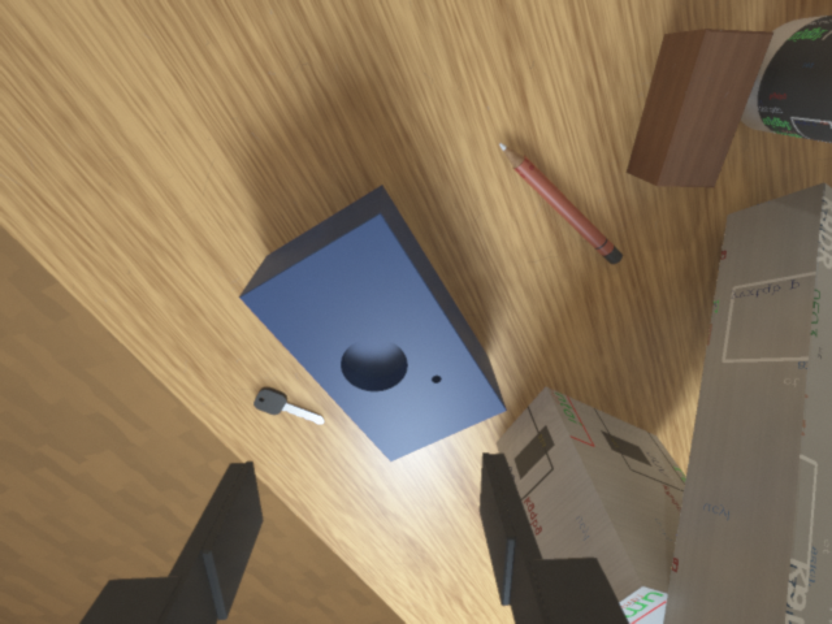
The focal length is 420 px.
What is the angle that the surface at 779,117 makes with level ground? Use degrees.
90

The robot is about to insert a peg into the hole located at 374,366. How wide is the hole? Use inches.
1.3

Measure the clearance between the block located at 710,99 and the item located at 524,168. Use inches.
1.1

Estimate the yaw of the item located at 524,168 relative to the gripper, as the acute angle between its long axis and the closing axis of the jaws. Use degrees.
40

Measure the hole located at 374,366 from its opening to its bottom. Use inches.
0.5

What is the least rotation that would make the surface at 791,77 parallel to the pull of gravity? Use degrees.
0

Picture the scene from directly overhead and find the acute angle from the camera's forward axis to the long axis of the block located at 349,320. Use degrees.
25

